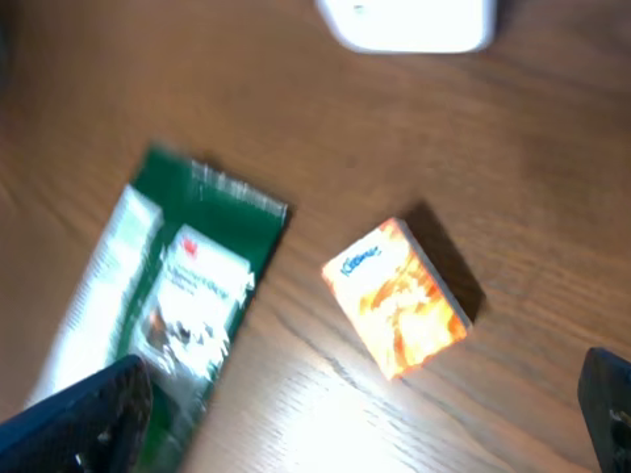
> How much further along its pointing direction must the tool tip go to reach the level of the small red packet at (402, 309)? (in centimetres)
11.9 centimetres forward.
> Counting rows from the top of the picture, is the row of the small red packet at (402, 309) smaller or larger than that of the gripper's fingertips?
Smaller.
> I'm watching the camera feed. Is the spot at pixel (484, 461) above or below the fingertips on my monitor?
Below.
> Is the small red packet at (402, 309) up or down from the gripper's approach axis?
Down.
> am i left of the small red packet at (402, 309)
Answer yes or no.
yes
